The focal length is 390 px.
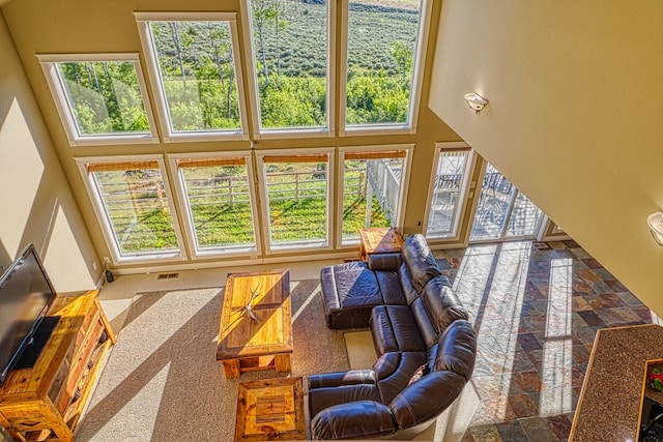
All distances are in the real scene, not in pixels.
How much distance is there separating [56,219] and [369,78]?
446 cm

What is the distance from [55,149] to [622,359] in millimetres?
6663

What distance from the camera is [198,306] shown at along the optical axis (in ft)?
18.5

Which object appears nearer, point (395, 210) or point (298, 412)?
point (298, 412)

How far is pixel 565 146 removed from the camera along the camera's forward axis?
111 inches

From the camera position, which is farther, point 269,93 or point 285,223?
point 285,223

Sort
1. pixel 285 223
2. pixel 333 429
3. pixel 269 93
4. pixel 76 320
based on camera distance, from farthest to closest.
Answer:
pixel 285 223, pixel 269 93, pixel 76 320, pixel 333 429

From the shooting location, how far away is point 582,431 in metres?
2.97

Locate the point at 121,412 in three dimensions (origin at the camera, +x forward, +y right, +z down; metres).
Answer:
(4.34, -2.30, 2.10)

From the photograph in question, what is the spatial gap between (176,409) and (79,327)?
1378mm

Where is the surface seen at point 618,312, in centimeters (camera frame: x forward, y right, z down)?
(570, 415, 132)

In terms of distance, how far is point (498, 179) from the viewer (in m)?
6.62

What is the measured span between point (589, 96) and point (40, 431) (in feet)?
18.4

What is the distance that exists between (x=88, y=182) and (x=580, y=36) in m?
5.75

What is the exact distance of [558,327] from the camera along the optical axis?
5438mm

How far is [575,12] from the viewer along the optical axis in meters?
2.67

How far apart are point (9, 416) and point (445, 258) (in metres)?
5.90

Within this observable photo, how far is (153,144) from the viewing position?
5.29 meters

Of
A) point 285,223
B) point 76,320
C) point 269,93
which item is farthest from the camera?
point 285,223

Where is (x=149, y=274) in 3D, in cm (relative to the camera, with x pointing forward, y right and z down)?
(625, -288, 85)

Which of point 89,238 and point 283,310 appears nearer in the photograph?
point 283,310

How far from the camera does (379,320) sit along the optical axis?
4824 mm

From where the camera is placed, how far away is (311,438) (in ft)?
12.2
